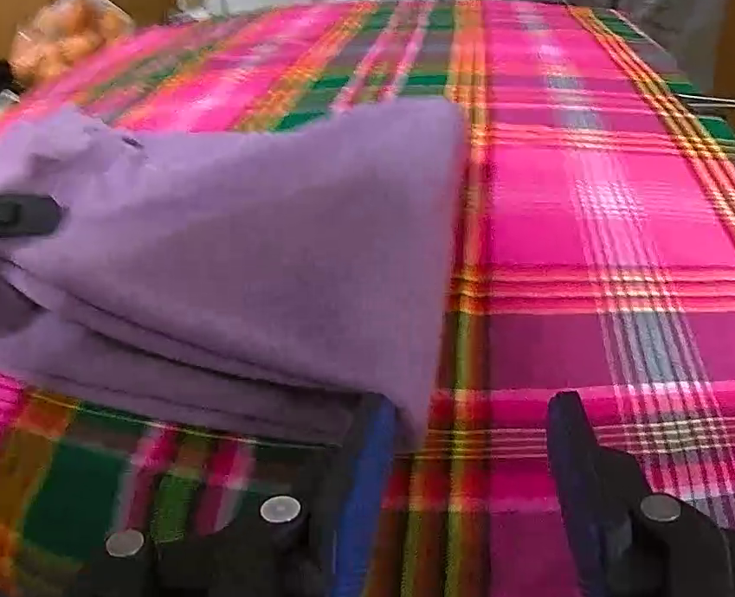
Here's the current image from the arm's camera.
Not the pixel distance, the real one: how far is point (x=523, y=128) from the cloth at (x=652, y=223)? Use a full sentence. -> Going straight from point (x=523, y=128) to the cloth at (x=652, y=223) covers 11.6 cm.
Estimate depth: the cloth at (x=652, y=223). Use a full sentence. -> The camera sees the cloth at (x=652, y=223) at a depth of 21.5 cm.
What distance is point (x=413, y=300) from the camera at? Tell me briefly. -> The depth at point (x=413, y=300) is 16.1 cm.
